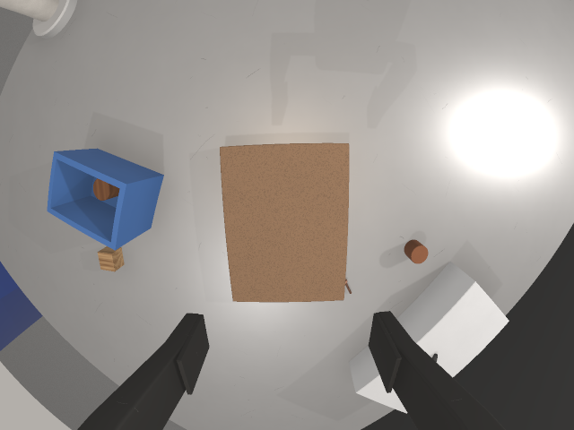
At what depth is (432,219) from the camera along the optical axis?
0.29m

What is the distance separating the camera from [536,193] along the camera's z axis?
27.8cm

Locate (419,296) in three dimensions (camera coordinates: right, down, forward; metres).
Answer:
(0.172, 0.106, 0.314)

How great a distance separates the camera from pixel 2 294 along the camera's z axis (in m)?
0.71

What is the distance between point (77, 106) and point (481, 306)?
567mm

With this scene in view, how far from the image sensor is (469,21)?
228mm

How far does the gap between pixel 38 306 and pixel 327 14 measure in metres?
0.67

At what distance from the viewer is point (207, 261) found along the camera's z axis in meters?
0.31

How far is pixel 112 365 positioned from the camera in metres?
0.37

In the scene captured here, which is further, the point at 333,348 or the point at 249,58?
the point at 333,348

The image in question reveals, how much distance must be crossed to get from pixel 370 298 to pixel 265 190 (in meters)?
0.19

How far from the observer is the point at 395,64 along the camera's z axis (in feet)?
0.82

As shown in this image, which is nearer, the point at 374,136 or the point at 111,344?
the point at 374,136

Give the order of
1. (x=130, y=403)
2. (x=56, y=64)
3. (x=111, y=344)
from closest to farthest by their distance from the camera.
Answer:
1. (x=130, y=403)
2. (x=56, y=64)
3. (x=111, y=344)

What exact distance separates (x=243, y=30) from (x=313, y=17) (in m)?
0.08

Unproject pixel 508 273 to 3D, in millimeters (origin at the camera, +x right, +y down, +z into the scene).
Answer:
(333, 88, 307)

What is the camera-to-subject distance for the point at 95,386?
1.68 meters
